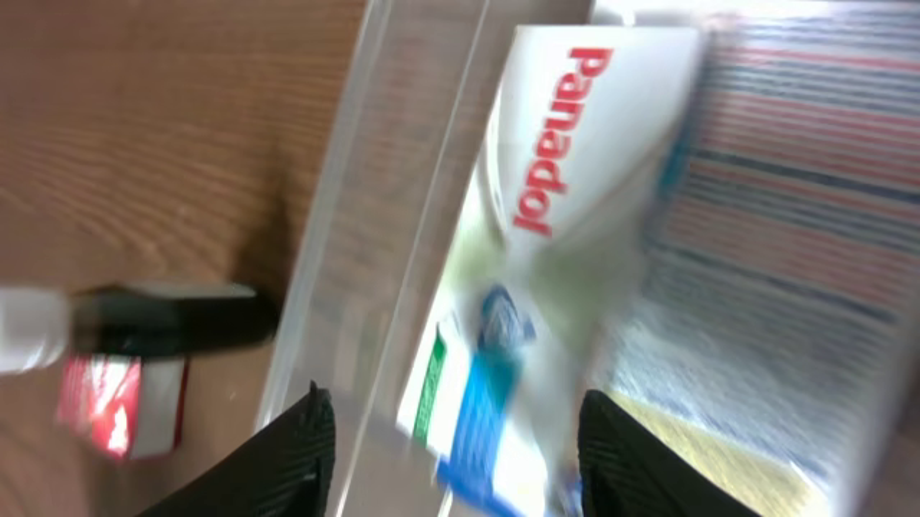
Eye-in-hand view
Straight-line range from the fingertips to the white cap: 17 centimetres.
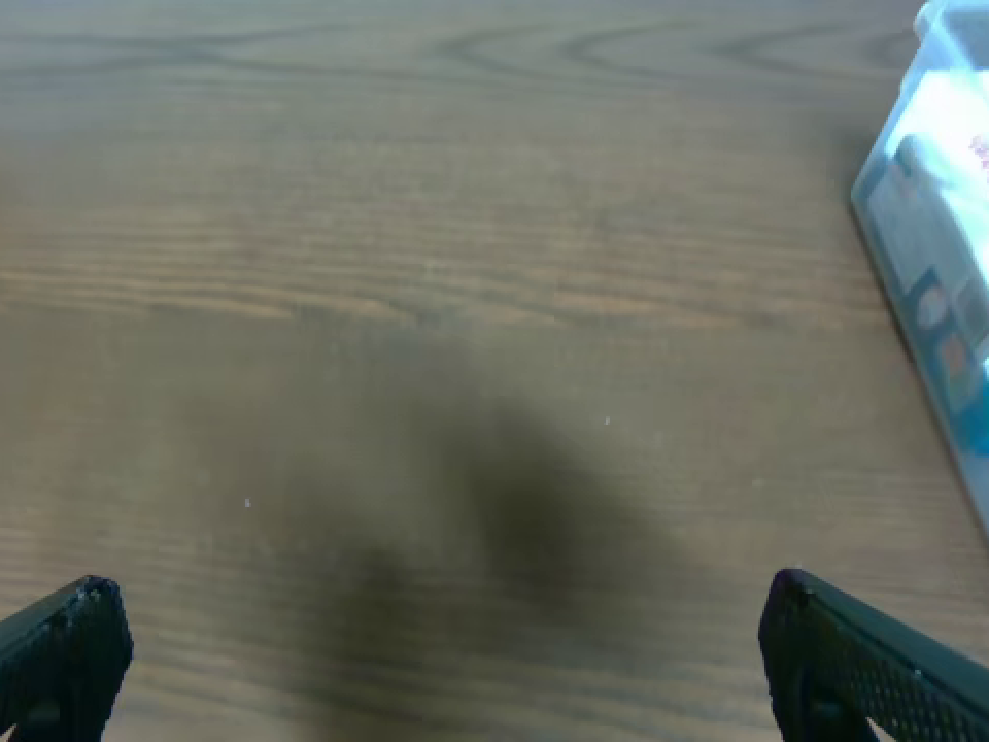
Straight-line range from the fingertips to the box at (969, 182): 32 centimetres.
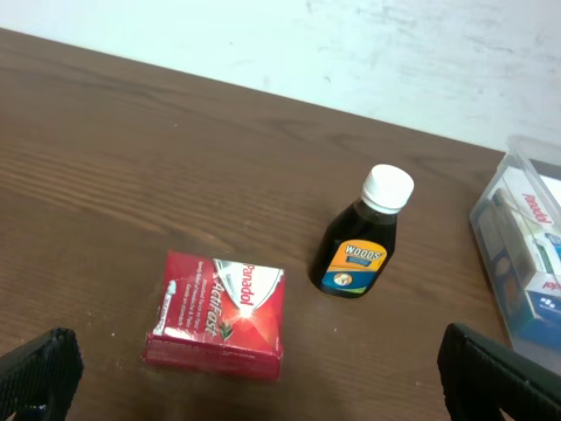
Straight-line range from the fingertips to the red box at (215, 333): 14 centimetres.
